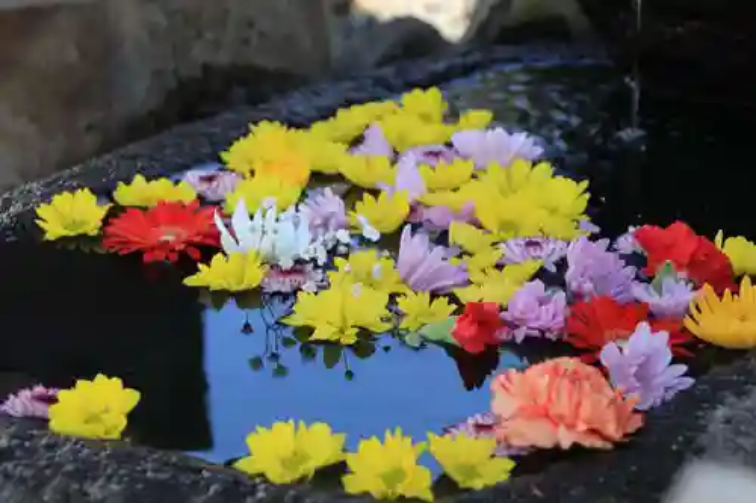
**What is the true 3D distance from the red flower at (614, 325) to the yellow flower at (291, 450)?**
22.3 centimetres.

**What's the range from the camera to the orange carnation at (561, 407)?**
90.7 centimetres.

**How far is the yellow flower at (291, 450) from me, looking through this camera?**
88.8 centimetres.

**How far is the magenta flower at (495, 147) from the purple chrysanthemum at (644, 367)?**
41.5 centimetres.

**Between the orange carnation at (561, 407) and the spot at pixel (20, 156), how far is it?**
62.3 centimetres.

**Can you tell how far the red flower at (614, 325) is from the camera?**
101.6 centimetres.

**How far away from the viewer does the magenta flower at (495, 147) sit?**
133.9 centimetres.

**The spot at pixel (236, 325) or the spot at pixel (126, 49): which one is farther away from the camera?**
The spot at pixel (126, 49).

